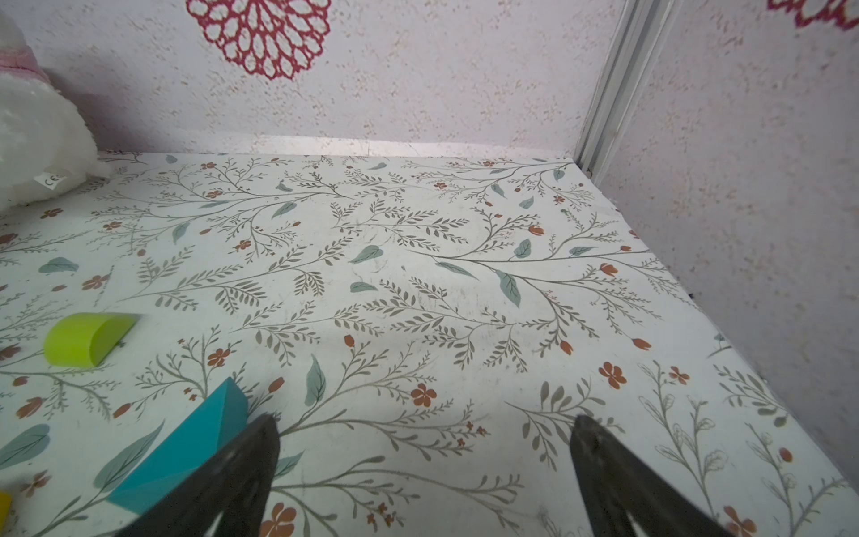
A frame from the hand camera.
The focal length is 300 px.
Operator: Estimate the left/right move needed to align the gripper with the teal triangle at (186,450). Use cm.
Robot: Should be 11.0 cm to the left.
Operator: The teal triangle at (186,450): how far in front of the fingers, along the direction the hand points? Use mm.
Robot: 23 mm more.
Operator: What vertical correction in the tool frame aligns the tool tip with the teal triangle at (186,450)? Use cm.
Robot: Shift 4.5 cm down.
